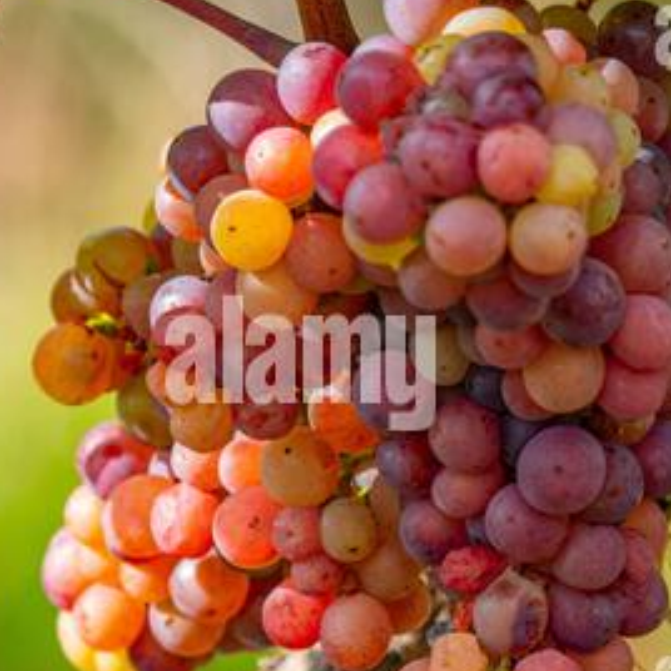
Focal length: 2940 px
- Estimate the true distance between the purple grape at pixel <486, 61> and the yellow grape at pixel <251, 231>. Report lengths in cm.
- 5.8 centimetres.
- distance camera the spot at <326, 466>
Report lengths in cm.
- 56.3 centimetres.
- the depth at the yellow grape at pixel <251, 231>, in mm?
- 523 millimetres.
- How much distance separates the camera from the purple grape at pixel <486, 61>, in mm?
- 492 millimetres.
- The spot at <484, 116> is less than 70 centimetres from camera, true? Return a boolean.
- True
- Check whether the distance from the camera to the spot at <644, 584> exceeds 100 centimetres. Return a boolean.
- False
